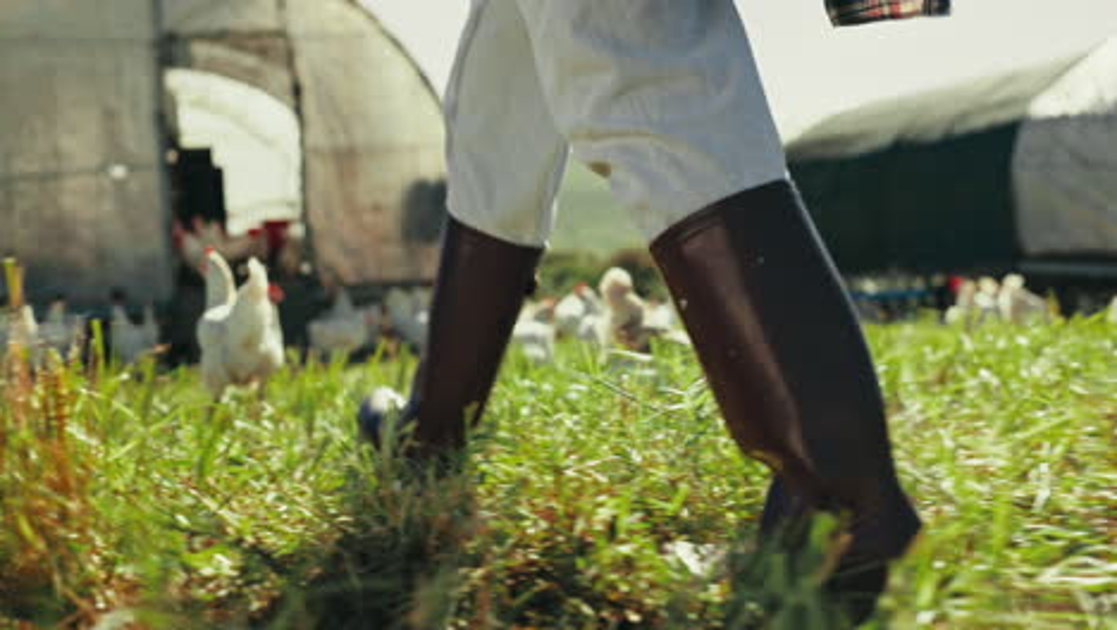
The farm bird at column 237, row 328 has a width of 0.22 metres.
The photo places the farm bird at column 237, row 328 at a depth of 4.72 metres.
